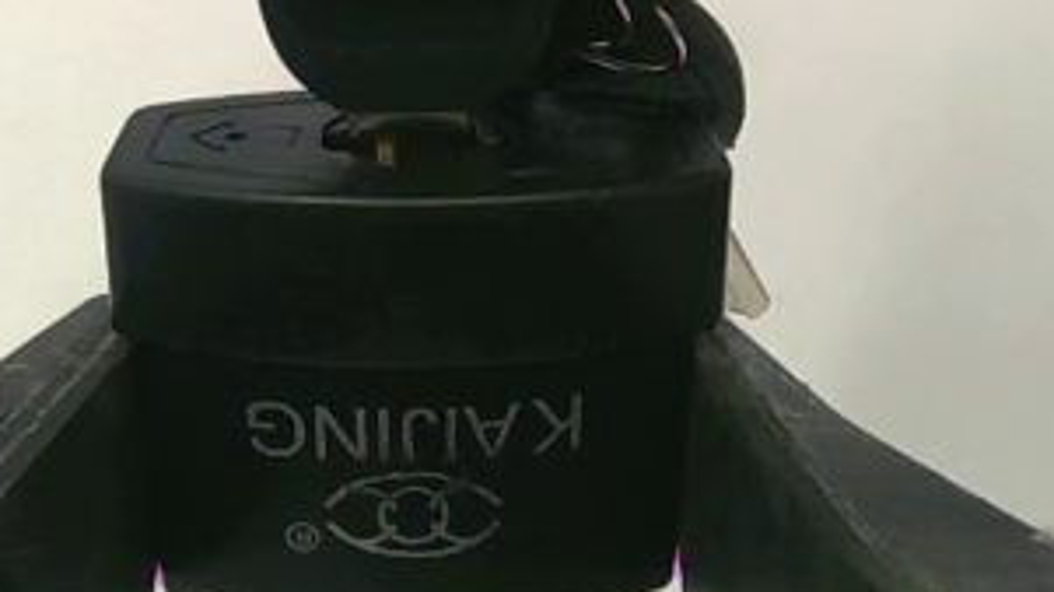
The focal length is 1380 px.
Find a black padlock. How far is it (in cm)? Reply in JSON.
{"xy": [414, 334], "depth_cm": 11.8}
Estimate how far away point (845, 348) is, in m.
0.432
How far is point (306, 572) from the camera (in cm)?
12.6
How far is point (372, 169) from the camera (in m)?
0.122
